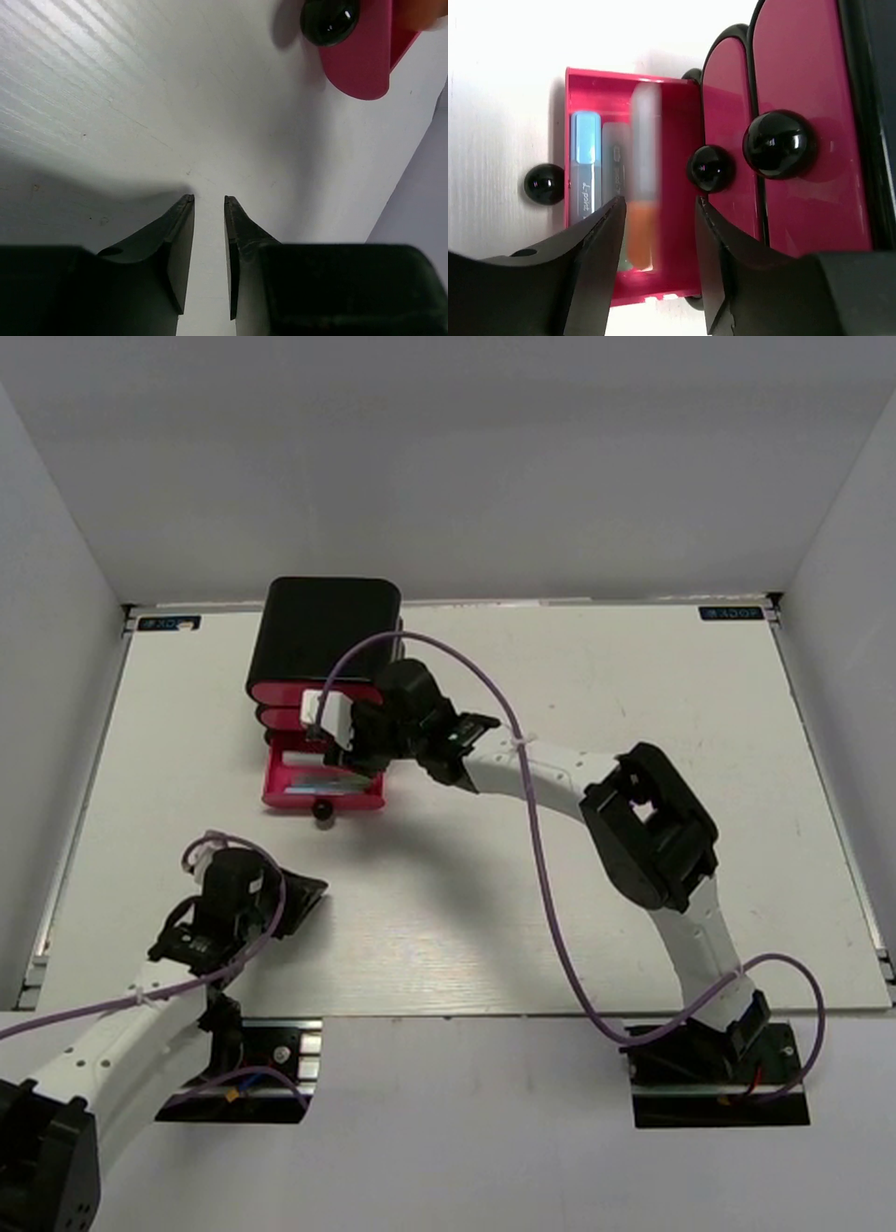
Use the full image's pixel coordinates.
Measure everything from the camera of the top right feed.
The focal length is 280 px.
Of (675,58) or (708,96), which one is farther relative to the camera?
(675,58)

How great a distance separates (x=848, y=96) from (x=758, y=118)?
3.5 centimetres

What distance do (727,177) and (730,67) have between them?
70 mm

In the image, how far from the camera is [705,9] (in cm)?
32.1

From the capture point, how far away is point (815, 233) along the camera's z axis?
0.112 metres

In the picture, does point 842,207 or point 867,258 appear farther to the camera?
point 842,207

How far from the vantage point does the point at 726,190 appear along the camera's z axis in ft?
0.570

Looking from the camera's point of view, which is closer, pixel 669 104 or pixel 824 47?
pixel 824 47

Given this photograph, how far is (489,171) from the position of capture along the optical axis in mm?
207

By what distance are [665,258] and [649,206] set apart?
4.7cm

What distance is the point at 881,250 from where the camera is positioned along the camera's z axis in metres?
0.089

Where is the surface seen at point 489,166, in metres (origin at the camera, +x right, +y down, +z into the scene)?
(-0.137, -0.001, 0.208)

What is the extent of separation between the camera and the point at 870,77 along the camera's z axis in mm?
99

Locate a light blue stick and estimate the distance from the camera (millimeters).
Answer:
(585, 168), 211 millimeters

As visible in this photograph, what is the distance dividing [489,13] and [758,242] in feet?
0.895

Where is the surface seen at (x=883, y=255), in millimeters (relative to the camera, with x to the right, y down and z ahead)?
(26, 11, 34)

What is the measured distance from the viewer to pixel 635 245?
0.719 ft

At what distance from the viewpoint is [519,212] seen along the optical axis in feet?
0.688
